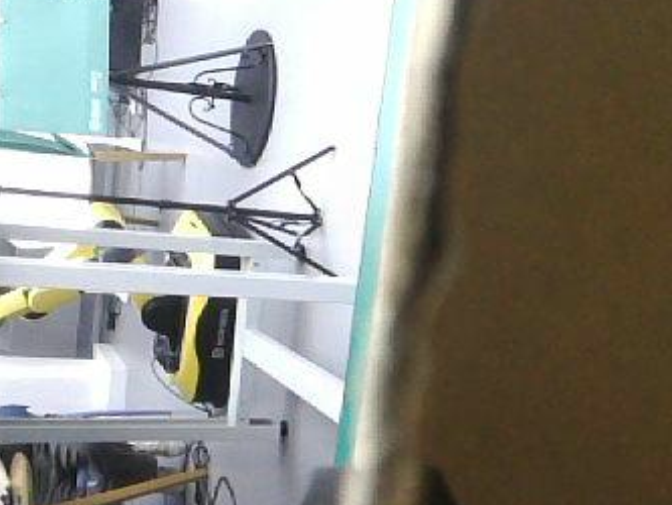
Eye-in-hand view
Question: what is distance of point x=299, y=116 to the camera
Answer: 3.12 m

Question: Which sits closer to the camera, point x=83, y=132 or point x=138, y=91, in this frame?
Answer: point x=83, y=132

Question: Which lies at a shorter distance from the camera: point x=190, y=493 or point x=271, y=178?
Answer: point x=271, y=178

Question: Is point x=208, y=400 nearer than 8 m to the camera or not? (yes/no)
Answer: yes

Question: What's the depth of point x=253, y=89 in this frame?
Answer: 3.53 m

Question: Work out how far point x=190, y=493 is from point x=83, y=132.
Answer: 1.36 m

